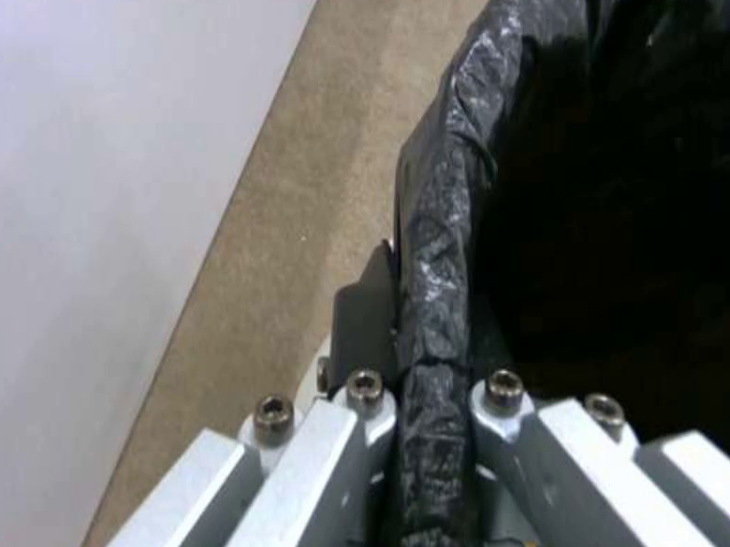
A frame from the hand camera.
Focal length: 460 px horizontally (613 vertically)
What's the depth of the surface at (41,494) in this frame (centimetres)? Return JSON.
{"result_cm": 34.3}

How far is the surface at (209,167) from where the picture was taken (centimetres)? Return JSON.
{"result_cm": 52.7}

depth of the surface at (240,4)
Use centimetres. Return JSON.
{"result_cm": 52.9}

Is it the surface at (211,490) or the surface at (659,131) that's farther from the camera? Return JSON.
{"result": "surface at (659,131)"}

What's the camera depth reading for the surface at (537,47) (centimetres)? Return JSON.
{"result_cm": 12.7}

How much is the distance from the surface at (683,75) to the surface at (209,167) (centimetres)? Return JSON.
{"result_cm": 47.5}

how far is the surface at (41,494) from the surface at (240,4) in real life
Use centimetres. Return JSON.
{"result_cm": 41.8}

